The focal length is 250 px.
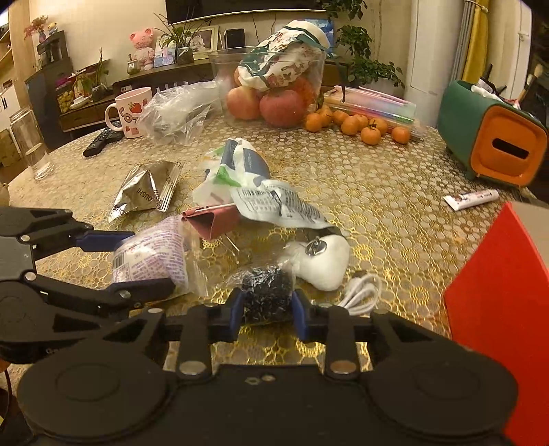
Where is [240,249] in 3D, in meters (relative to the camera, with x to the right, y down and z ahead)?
(-0.026, 0.014, 0.229)

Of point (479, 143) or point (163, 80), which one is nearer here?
point (479, 143)

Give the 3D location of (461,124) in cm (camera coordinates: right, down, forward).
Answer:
(30.2, -17.3, 28.8)

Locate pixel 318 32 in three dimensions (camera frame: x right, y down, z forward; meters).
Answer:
(0.088, -0.355, 0.341)

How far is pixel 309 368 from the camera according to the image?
2.24 inches

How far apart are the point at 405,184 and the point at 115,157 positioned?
48.9cm

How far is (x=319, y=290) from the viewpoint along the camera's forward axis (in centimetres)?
19.9

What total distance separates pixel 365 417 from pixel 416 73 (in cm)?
170.8

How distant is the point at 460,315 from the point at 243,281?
0.171 meters

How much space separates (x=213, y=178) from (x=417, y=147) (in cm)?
37.0

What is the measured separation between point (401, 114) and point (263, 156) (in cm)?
28.0

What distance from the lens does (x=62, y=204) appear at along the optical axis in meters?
0.313

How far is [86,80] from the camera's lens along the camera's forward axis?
151.3 cm

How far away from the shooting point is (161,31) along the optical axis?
53.74 inches

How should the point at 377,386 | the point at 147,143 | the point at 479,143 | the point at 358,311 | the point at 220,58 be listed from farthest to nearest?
the point at 147,143, the point at 220,58, the point at 479,143, the point at 358,311, the point at 377,386

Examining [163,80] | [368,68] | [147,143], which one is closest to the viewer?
[147,143]

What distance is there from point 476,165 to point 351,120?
0.227m

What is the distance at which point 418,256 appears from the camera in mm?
220

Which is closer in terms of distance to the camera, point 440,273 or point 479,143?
point 440,273

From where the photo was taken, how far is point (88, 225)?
0.564ft

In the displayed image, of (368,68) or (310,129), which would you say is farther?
(368,68)

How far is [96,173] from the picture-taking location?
1.216ft

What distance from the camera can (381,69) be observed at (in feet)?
3.879
